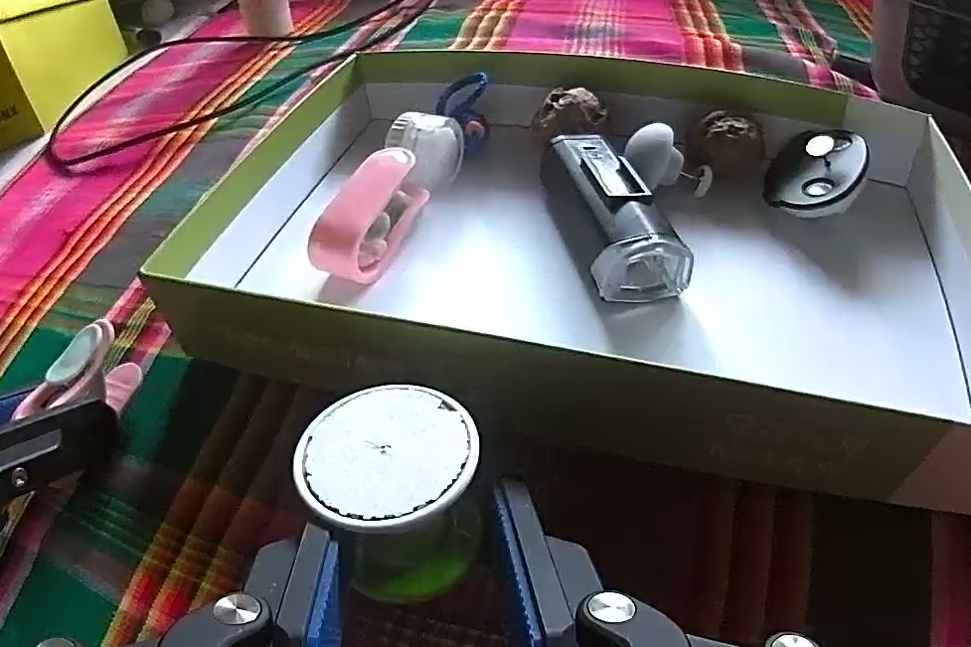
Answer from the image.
Tap the white round lid on its left side, camera view. Does the white round lid end up farther or closer, relative to the black torch? -> closer
After swapping the pink clip with the black torch, is the pink clip on the left or right side of the black torch, as seen by the camera? -> right
